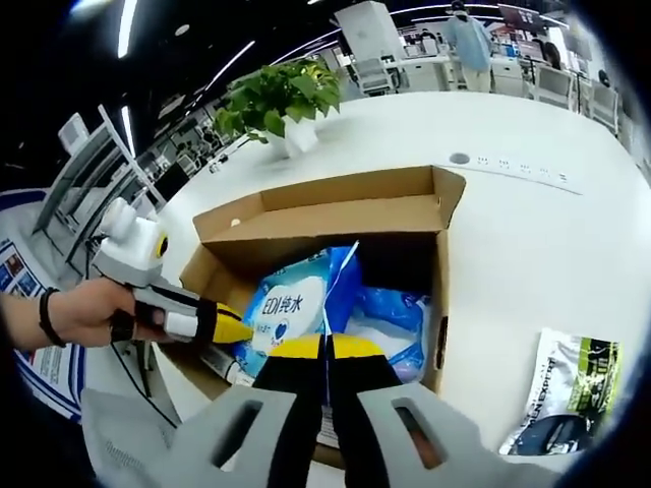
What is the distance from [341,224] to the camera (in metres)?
0.20

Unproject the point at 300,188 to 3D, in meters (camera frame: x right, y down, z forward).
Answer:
(-0.041, -0.084, 0.337)

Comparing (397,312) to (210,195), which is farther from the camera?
(210,195)

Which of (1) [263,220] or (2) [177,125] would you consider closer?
(1) [263,220]

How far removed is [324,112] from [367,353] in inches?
24.67

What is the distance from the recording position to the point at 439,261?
4.67 inches

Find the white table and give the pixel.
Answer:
(529, 234)

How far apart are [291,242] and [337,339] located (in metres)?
0.11

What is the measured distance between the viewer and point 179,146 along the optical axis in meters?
4.47

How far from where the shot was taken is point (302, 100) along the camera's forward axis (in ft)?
1.49

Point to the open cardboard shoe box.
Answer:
(336, 208)

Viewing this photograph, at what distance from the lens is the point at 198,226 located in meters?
0.26

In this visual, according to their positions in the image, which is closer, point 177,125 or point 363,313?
point 363,313

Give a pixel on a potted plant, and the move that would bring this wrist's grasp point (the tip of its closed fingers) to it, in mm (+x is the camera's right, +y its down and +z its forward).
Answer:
(280, 97), offset (-126, -415, 314)

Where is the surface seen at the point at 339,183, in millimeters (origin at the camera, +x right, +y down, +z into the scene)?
(19, -83, 305)

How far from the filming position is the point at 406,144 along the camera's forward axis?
403 millimetres

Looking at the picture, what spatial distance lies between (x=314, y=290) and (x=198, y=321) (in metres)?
0.12

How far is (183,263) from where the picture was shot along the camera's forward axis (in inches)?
17.86

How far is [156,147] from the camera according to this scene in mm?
4130

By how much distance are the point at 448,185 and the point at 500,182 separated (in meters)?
0.18
